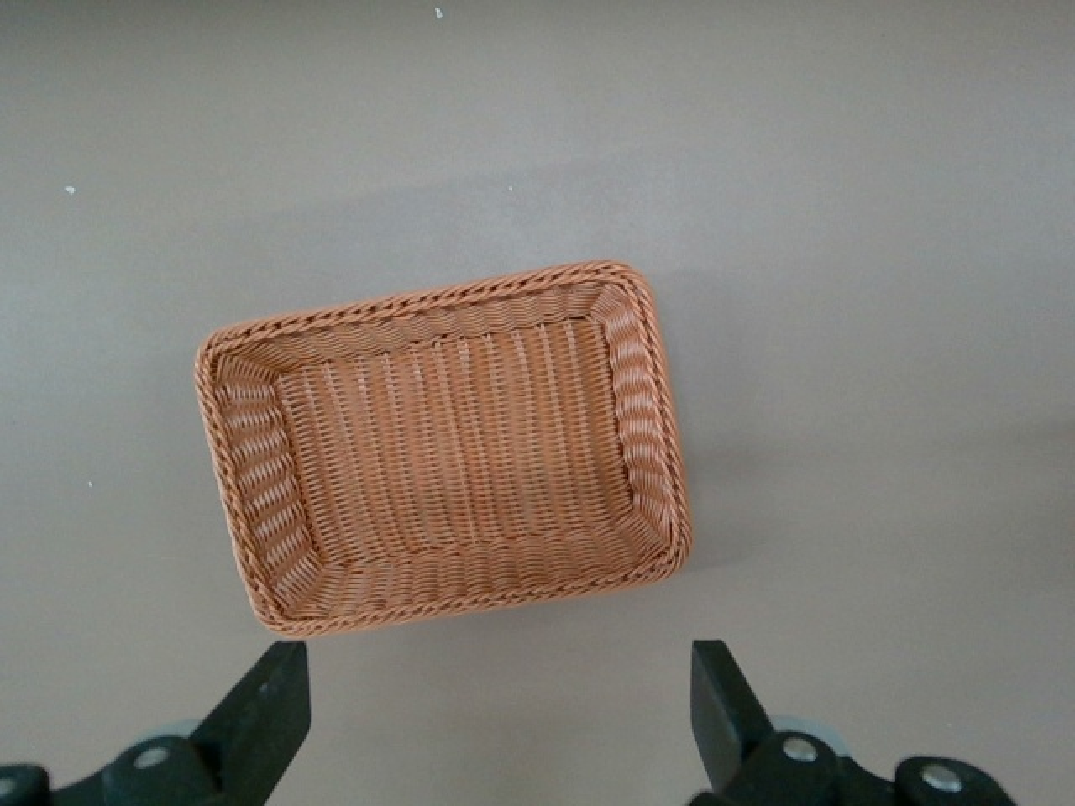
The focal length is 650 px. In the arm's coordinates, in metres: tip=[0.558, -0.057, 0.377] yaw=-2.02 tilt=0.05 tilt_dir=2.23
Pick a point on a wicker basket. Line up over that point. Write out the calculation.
Wicker basket: at (655, 437)
Spot straight below the gripper: (541, 422)
Offset right in the image ≈ 0.086 m
Offset up in the image ≈ -0.004 m
Image right, in the arm's axes = (cos(yaw), sin(yaw)) = (cos(-2.02), sin(-2.02)) = (-0.434, -0.901)
Image up, in the arm's axes = (-sin(yaw), cos(yaw)) = (0.901, -0.434)
Move = offset right × image right + offset up × image up = 0.086 × (-0.434, -0.901) + (-0.004) × (0.901, -0.434) = (-0.041, -0.076) m
New position = tip + move = (0.558, -0.057) + (-0.041, -0.076) = (0.517, -0.133) m
Length of the move = √((-0.041)² + (-0.076)²) = 0.086 m
Already lined up (within 0.02 m)? 0.086 ≥ 0.02, so no
